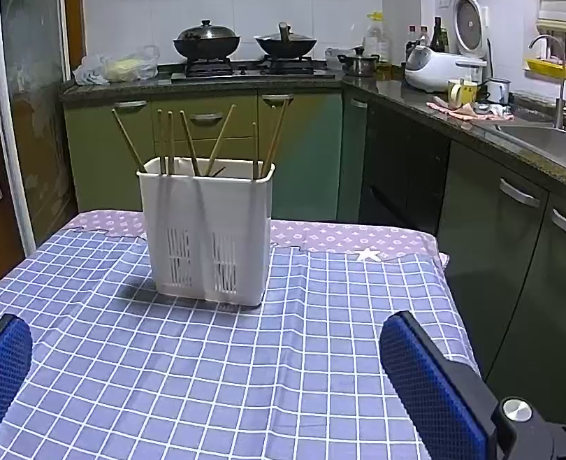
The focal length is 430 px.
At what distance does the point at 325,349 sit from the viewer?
43.7 cm

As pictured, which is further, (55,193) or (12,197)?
(55,193)

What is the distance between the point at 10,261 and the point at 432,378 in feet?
5.444

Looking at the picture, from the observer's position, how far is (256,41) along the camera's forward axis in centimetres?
220.0

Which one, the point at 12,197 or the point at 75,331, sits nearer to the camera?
the point at 75,331

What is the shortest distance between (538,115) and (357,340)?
1.306 meters

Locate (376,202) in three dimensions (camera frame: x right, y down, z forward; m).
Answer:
(0.375, -0.105, 1.693)

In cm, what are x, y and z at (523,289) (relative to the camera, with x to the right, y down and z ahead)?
(55.0, 13.8, 86.0)

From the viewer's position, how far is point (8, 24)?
1.110 meters

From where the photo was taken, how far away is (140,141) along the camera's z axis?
5.920 feet

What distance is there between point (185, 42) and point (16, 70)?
0.843 meters

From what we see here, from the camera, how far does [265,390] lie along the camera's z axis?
381 millimetres

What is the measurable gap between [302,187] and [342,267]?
1517 mm

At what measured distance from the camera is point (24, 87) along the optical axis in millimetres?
1286

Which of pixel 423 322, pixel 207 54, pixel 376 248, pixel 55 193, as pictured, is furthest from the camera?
pixel 207 54

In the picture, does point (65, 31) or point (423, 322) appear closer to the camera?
point (423, 322)

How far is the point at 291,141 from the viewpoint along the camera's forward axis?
1.953m

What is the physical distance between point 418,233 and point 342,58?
157.4 cm

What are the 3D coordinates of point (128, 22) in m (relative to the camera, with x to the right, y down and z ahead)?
(-0.795, -1.116, 2.003)

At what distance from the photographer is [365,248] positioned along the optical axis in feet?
2.088

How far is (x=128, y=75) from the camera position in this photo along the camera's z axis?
6.120ft

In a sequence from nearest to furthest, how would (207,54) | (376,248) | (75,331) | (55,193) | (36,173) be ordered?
(75,331) → (376,248) → (36,173) → (55,193) → (207,54)

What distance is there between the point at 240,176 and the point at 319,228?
24.2cm
